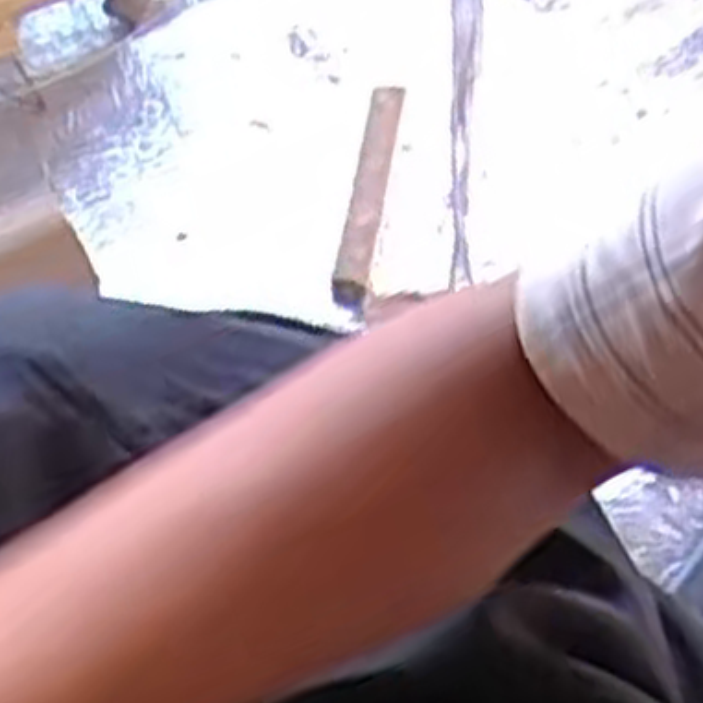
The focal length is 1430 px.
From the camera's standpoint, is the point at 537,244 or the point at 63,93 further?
the point at 63,93

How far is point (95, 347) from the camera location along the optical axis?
1.714ft

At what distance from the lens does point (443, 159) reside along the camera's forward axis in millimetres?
894

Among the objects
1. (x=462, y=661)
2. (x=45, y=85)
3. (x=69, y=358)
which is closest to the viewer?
(x=462, y=661)

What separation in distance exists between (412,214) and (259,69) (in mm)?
183

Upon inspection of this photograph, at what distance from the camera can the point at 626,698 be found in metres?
0.440

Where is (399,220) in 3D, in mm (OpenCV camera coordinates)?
(29, -79, 858)

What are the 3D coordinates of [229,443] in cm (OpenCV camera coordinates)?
(-3.1, 2.4, 36.4)

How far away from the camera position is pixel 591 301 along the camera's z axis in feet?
1.241

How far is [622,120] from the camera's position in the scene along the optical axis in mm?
913

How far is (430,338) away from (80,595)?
0.141 m

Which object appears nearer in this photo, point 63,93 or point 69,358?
point 69,358

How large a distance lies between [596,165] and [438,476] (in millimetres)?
551

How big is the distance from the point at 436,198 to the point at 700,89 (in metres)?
0.201

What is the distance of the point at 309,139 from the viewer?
92.0 centimetres

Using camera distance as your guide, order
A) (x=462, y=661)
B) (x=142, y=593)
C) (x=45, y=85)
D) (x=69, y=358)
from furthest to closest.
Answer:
(x=45, y=85)
(x=69, y=358)
(x=462, y=661)
(x=142, y=593)

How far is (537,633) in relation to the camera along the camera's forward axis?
1.477 feet

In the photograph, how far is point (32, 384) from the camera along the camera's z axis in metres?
0.502

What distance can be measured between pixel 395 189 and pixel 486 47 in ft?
0.493

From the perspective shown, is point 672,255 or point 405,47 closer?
point 672,255

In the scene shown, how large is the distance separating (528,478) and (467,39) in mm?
620

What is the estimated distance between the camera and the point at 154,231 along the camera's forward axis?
0.877 metres

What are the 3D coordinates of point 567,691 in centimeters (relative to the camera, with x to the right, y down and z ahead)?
(6.6, 10.4, 44.0)
